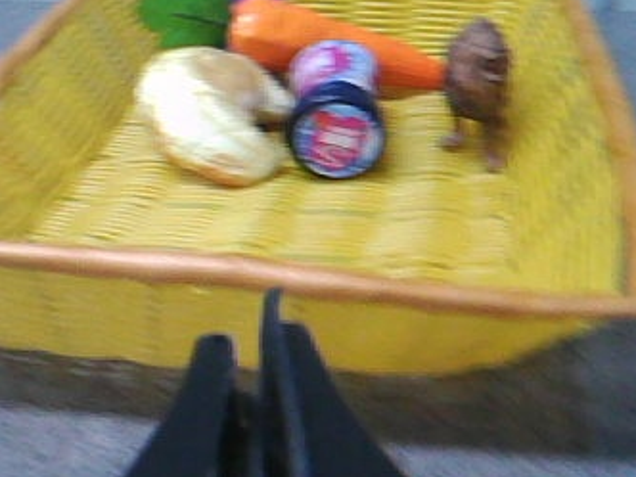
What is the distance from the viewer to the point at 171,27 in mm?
498

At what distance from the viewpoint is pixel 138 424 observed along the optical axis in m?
0.332

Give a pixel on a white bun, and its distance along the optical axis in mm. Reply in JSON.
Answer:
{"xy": [211, 115], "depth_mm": 453}

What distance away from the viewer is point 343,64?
19.05 inches

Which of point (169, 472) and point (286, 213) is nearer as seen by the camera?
point (169, 472)

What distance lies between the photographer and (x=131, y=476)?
8.3 cm

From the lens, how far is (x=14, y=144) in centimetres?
44.0

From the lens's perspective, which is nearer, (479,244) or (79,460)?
(79,460)

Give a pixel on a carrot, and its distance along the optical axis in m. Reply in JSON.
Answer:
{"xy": [282, 31], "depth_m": 0.513}

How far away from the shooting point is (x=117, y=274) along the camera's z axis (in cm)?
28.4

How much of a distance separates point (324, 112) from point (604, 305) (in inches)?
8.04

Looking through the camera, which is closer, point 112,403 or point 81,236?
point 112,403

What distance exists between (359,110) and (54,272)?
0.204m

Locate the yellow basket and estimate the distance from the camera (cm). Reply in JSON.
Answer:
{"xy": [207, 280], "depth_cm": 28.3}

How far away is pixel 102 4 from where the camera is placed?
1.807 ft

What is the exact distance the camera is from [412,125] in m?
0.526

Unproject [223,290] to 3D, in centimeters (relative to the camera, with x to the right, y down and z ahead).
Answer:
(-2.9, 1.6, 28.7)

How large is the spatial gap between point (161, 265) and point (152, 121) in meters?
0.198

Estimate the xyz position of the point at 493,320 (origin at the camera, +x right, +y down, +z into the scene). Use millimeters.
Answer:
(52, 24, 290)

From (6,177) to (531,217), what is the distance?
9.23 inches
